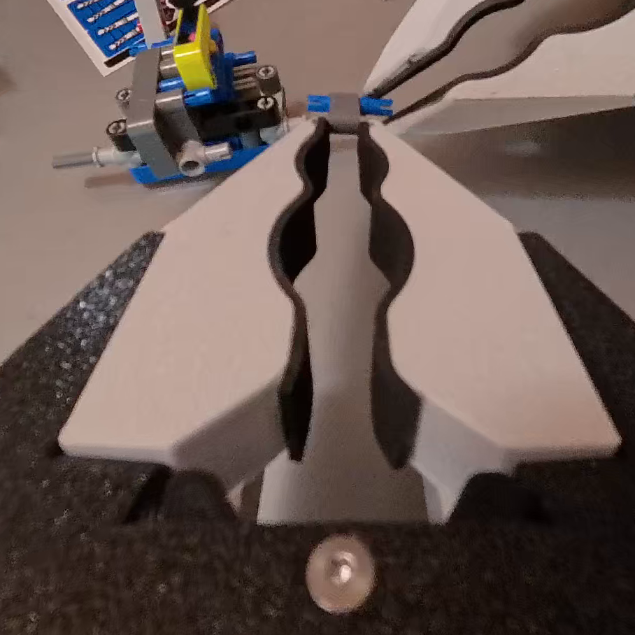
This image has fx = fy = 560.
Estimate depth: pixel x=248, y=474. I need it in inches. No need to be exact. The depth is 3in.
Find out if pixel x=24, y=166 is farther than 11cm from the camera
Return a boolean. true
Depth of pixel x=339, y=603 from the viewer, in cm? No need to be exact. It's about 6cm away.
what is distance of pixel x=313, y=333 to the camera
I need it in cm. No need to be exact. It's about 18cm away.
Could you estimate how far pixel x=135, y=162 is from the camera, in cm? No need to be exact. Close to 18cm.
